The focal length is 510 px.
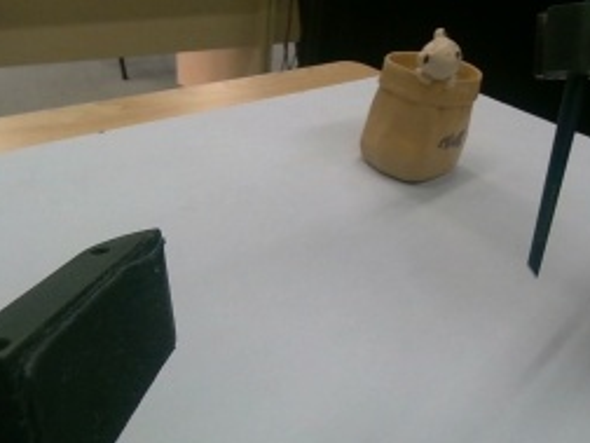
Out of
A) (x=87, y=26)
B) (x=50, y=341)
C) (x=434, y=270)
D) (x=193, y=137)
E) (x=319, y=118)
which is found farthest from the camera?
(x=87, y=26)

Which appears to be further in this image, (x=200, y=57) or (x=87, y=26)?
(x=200, y=57)

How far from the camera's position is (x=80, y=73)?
2402 millimetres

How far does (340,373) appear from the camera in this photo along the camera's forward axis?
0.218 metres

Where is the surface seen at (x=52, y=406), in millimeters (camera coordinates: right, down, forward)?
(-28, 22, 64)

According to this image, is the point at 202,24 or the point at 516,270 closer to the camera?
the point at 516,270

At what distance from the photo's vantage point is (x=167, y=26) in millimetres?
1671

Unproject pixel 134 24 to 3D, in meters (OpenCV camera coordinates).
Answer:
(-0.463, -0.579, 1.604)

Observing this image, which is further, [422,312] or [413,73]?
[413,73]

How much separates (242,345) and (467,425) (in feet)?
0.335

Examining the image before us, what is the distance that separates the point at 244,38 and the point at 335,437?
5.988ft

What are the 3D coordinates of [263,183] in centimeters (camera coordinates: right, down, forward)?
(-2.0, -2.5, 35.1)

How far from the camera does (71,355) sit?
0.068m

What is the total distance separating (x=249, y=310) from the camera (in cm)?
24.7

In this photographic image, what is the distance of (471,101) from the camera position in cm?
36.1

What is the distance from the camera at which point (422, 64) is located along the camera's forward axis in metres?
0.323

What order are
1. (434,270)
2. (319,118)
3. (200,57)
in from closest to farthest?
(434,270) < (319,118) < (200,57)

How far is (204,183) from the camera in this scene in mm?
344

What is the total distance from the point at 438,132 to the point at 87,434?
0.323 metres

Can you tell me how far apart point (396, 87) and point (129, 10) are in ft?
4.708

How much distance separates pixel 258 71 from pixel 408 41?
816 mm

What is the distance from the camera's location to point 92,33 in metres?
1.541

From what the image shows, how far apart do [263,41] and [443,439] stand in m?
1.878
